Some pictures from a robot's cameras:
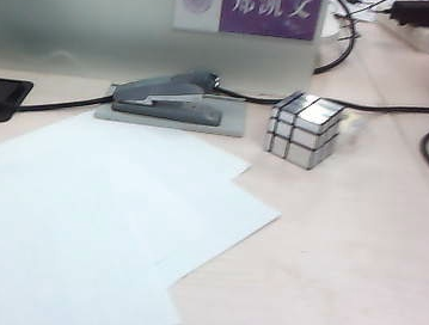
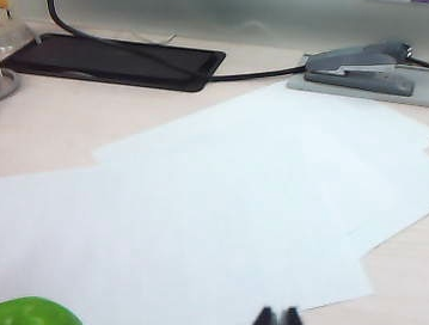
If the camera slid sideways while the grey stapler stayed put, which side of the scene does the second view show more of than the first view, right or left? Left
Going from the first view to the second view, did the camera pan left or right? Left
